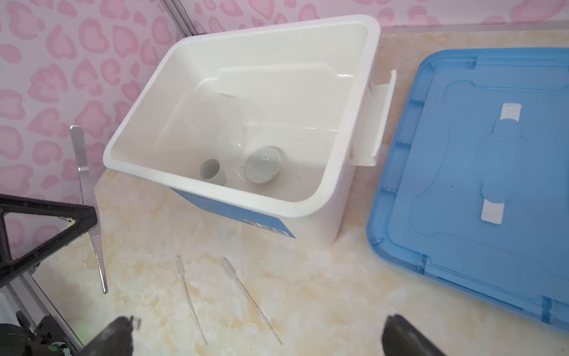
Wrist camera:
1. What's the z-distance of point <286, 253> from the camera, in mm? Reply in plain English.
Relative to the camera, point <286, 253> sits at a depth of 389 mm.
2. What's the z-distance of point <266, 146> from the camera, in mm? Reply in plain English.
Relative to the camera, point <266, 146> sits at a depth of 491 mm.
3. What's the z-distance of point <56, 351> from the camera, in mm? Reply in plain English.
Relative to the camera, point <56, 351> sits at a depth of 386 mm.
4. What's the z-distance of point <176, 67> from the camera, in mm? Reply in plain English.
Relative to the camera, point <176, 67> sits at a depth of 428 mm.
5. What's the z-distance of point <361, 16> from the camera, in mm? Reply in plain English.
Relative to the camera, point <361, 16> sits at a depth of 308 mm.
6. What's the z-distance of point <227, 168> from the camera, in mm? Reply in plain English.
Relative to the camera, point <227, 168> sits at a depth of 493 mm.
